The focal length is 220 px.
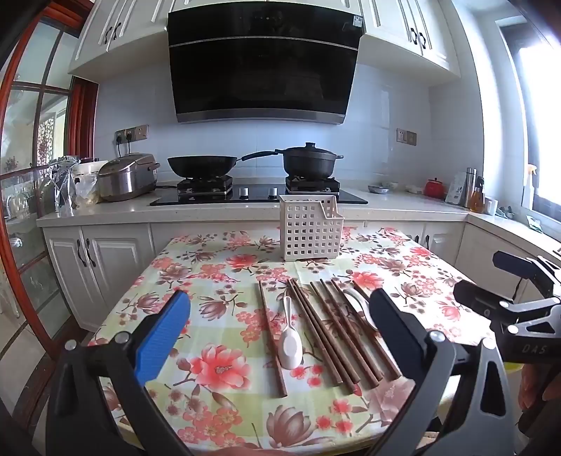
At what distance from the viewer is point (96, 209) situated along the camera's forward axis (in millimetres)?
662

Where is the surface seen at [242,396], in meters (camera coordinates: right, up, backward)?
(-0.043, -0.189, -0.192)

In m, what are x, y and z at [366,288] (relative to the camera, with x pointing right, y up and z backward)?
(0.176, -0.117, -0.405)

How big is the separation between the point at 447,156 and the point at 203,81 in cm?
150.0

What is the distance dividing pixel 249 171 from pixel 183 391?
3.707 feet

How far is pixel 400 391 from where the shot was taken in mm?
178

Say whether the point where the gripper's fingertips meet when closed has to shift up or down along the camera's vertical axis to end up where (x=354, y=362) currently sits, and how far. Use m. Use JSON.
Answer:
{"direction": "down", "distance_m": 0.139}

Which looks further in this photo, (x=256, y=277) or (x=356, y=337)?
(x=256, y=277)

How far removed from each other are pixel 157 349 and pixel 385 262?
1.798ft

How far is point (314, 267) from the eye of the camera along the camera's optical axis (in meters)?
0.492

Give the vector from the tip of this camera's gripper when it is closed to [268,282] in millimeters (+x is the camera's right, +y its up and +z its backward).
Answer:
(-22, -70, -299)

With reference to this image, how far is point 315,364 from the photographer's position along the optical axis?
239mm

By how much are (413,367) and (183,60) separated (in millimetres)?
1197

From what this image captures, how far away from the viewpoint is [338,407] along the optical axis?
0.175 metres

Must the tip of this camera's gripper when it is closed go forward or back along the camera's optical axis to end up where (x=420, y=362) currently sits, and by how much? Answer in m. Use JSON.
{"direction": "back", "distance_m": 0.073}

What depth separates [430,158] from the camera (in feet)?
3.967

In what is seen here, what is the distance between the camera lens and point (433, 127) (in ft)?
3.668

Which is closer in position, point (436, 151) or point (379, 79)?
point (379, 79)

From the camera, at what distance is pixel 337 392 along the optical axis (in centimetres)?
19.6

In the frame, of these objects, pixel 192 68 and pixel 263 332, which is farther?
pixel 192 68

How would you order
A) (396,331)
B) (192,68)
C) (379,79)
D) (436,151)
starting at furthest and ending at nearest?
(436,151)
(379,79)
(192,68)
(396,331)

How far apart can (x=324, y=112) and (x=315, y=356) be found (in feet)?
3.636

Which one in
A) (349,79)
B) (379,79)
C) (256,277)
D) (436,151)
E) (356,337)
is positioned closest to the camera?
(356,337)

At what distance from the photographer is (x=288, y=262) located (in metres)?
0.516

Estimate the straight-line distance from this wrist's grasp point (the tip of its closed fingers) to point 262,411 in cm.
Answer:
16.8

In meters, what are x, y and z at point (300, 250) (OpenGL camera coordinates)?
(0.050, -0.047, -0.514)

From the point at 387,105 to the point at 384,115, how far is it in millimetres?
89
